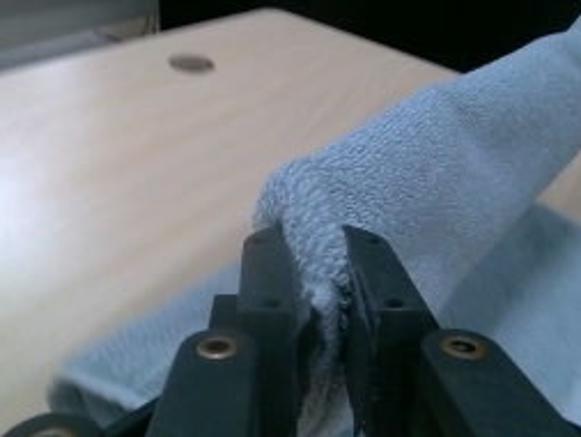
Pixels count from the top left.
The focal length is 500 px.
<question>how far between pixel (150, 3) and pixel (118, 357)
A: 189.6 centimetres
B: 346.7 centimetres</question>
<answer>A</answer>
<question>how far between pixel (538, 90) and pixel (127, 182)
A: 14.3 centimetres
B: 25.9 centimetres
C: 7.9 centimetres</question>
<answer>B</answer>
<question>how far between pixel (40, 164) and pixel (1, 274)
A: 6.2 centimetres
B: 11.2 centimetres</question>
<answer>B</answer>
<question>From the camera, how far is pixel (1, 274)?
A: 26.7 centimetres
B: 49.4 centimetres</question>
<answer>A</answer>
